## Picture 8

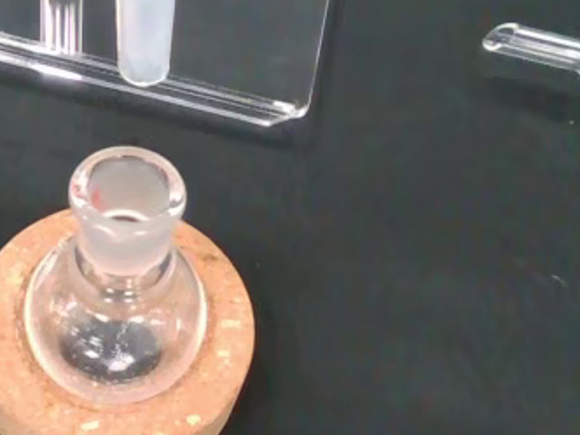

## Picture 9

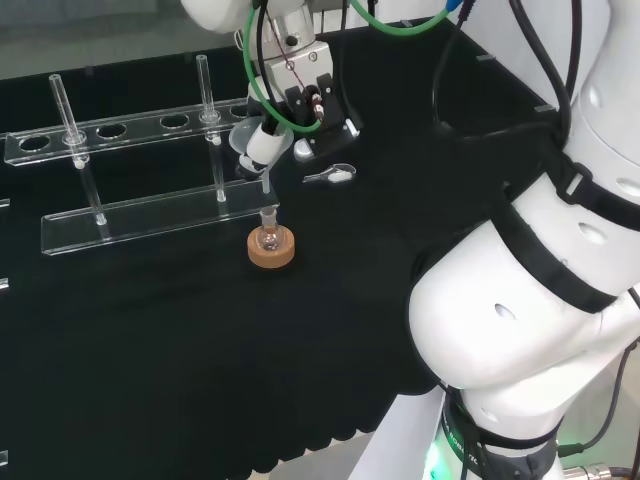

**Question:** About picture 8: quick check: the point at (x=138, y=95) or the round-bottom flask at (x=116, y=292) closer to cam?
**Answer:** the round-bottom flask at (x=116, y=292)

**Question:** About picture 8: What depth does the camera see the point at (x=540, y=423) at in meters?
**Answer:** about 0.337 m

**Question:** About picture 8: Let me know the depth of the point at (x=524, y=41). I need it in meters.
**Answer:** about 0.412 m

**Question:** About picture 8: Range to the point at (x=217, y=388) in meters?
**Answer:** about 0.289 m

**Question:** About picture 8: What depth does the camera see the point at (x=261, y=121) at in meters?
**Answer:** about 0.379 m

